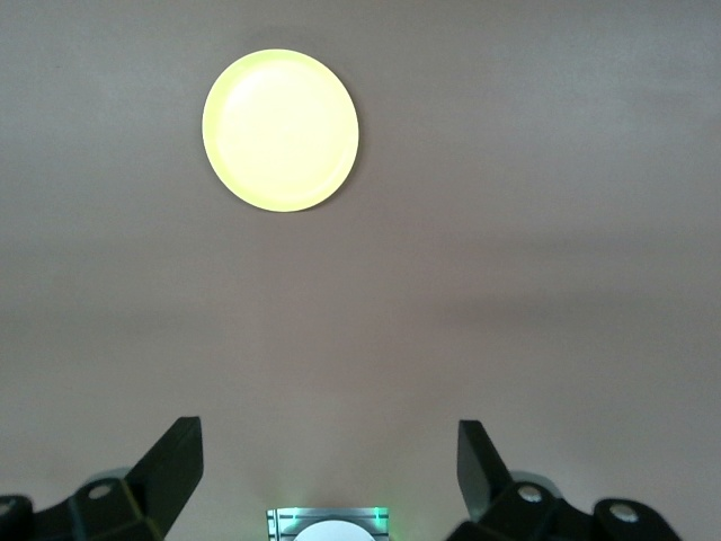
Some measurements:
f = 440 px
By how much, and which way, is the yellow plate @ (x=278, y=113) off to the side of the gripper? Just about 87 mm to the left.
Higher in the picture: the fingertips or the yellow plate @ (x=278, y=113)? The yellow plate @ (x=278, y=113) is higher in the picture.
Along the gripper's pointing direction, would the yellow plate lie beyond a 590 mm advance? nope
